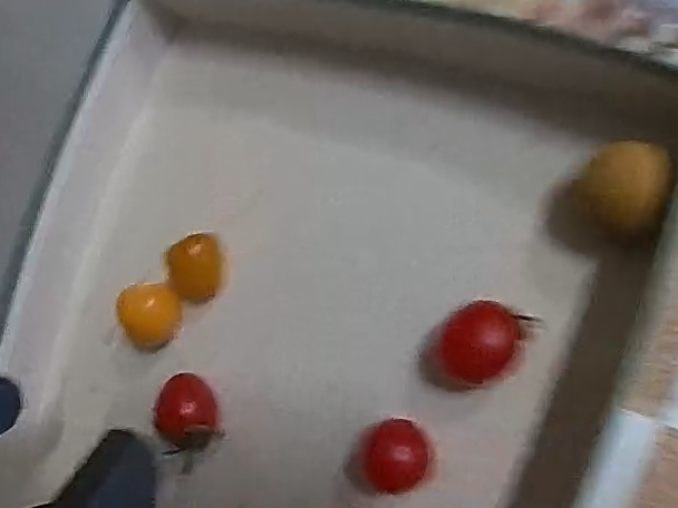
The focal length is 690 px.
(1) Teleop here, how wide is the red tomato at <394, 451> so I can set the jaws?
a: 1.9 centimetres
b: 4.0 centimetres
Solution: a
(2) Which is the closer of the two, the small yellow fruit at <623, 185> or the white tray at <376, 155>?
a: the small yellow fruit
b: the white tray
Solution: a
